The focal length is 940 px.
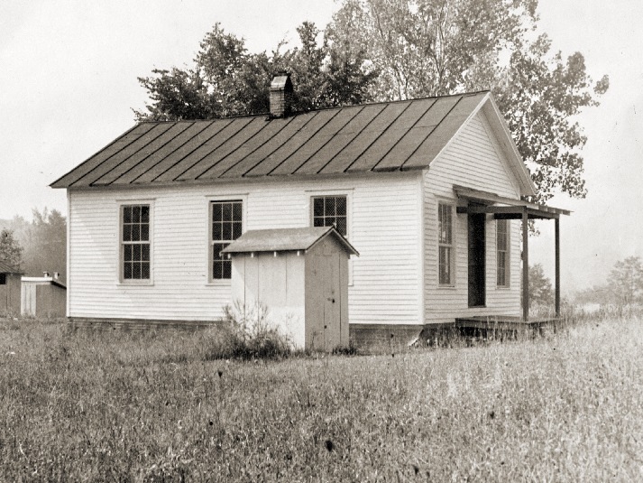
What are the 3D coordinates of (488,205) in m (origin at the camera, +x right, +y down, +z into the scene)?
(3.63, -0.79, 20.46)

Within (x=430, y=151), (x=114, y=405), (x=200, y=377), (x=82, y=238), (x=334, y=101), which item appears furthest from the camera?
(x=334, y=101)

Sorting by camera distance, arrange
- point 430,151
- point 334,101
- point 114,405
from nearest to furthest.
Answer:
point 114,405, point 430,151, point 334,101

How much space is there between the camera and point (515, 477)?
603cm

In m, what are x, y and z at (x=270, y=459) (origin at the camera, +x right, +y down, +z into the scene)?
(-0.36, 1.56, 6.72)

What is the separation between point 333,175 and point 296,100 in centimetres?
1522

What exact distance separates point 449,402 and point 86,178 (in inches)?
582

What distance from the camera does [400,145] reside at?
1831 centimetres

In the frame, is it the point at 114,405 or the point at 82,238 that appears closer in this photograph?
the point at 114,405

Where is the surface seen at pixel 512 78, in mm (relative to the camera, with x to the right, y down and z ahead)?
(7150, -6071, 35142)

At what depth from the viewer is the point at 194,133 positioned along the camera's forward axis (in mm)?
22817

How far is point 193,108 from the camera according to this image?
3502cm

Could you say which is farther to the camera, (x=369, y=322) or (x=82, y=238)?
(x=82, y=238)

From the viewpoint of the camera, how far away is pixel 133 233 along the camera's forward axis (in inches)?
823

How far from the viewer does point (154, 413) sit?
889 cm

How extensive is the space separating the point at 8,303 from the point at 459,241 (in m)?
29.4

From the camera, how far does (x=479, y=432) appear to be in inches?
288

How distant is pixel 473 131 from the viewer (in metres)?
20.1

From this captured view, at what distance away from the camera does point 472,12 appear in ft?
116

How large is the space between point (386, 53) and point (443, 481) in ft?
104

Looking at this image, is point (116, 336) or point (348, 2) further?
point (348, 2)

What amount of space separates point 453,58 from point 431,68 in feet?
3.08

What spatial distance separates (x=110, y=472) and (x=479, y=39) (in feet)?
102
